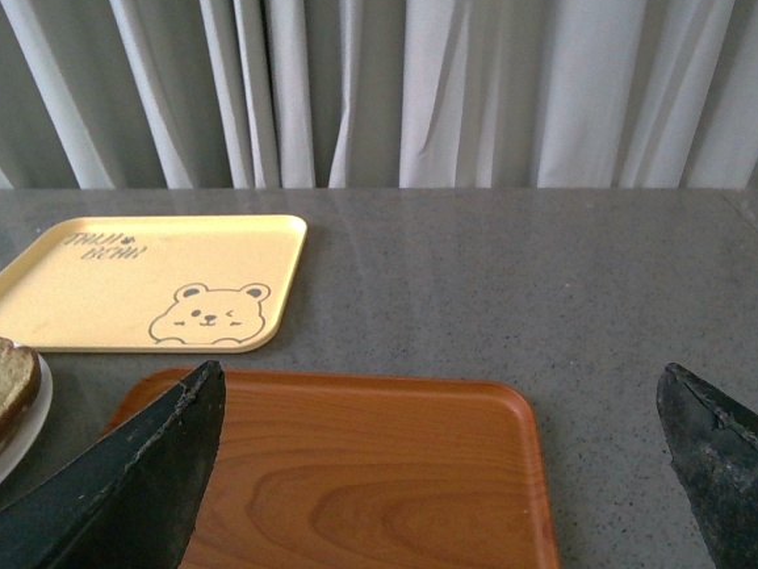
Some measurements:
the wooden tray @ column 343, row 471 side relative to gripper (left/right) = left
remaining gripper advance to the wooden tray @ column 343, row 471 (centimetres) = 15.6
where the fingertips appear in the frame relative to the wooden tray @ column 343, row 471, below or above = above
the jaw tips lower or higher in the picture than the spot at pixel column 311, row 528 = higher
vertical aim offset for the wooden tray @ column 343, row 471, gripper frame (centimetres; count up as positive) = -22.8
